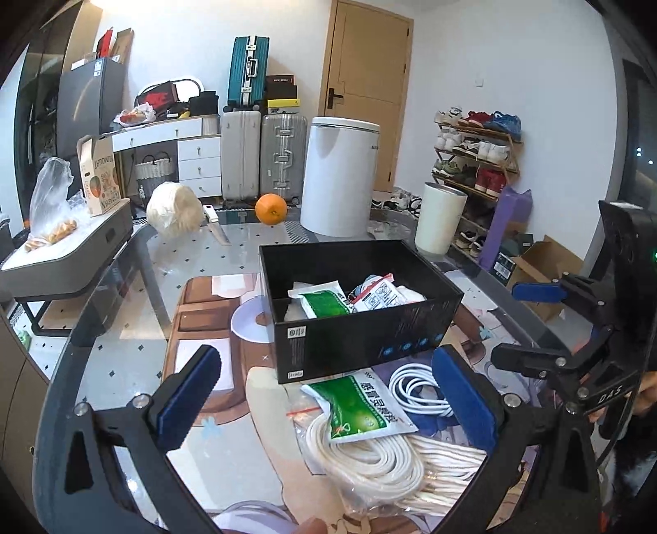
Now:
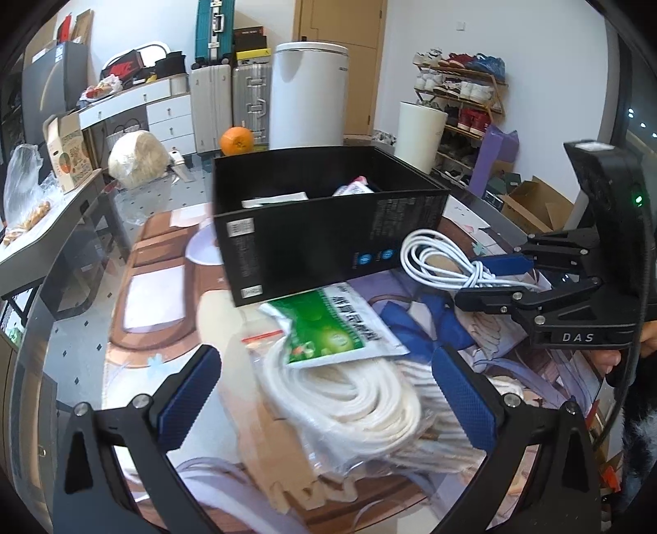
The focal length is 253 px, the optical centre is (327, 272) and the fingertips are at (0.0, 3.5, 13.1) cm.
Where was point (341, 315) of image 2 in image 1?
[369, 400]
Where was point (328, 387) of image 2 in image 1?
[358, 454]
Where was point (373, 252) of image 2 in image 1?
[395, 345]
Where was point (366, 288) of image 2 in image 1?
[386, 373]
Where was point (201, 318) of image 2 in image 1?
[249, 391]
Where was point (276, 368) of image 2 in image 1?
[317, 439]
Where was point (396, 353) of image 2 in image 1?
[409, 430]
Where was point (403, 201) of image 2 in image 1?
[424, 308]
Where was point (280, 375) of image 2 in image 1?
[321, 444]
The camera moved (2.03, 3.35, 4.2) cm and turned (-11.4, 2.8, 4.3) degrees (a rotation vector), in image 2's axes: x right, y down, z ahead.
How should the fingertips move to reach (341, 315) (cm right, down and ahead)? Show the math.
Same point in image 1: (369, 400)
Lens distortion: too large to triangulate
Depth by eye ~ 15.0 cm
Right of the camera = (x - centre x) * depth / focal length = (341 - 327) * 15.0 / 253 = 0.8 cm
Down from the camera = (y - centre y) * depth / focal length = (315 - 272) * 15.0 / 253 = 2.5 cm
From the fingertips = (right, down, depth) - fingertips = (0.8, 2.5, 15.0) - (0.0, 3.5, 13.1) = (0.8, -1.0, 1.9) cm
Between the fingers? no
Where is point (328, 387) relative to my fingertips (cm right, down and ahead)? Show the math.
Same point in image 1: (358, 454)
Lens distortion: too large to triangulate
Depth by eye ~ 11.4 cm
Right of the camera ~ 0.1 cm
Down from the camera ~ 5.6 cm
From the fingertips = (right, down, depth) - fingertips = (0.1, 5.6, 11.4) - (0.0, 3.5, 13.1) = (0.1, 2.1, -1.7) cm
Between the fingers? maybe
